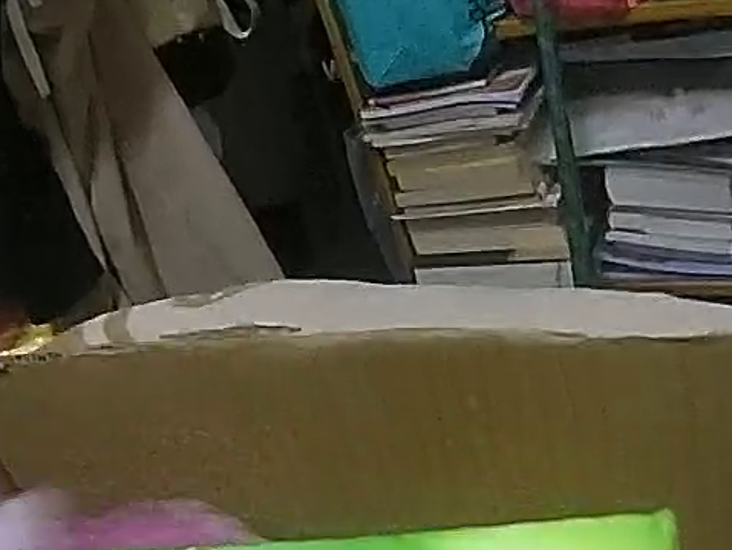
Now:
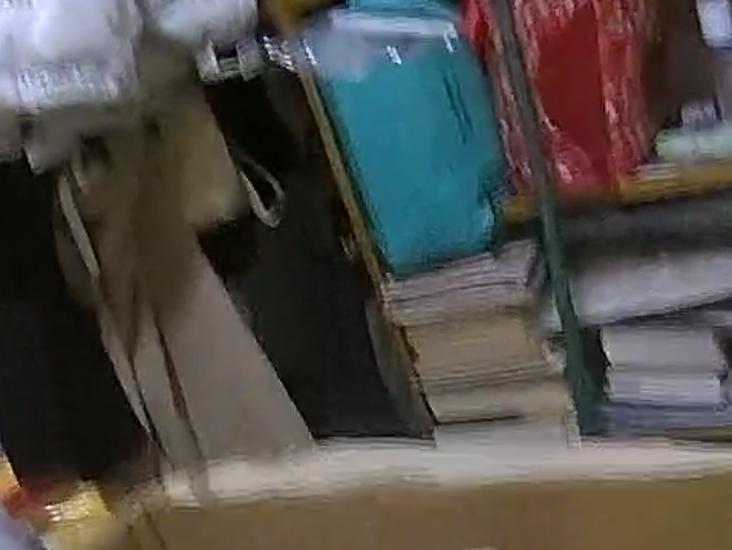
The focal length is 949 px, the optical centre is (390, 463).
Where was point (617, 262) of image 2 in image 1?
[625, 94]
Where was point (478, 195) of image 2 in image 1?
[470, 10]
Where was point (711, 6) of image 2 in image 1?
out of view
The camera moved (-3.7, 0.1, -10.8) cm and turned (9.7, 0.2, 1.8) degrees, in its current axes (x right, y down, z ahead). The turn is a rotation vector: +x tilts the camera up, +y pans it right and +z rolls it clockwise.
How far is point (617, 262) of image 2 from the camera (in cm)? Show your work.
In image 1: (625, 94)
Lens distortion: too large to triangulate
Estimated depth ≈ 111.1 cm
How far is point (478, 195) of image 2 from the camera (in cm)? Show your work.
In image 1: (470, 10)
Lens distortion: too large to triangulate
Estimated depth ≈ 107.3 cm
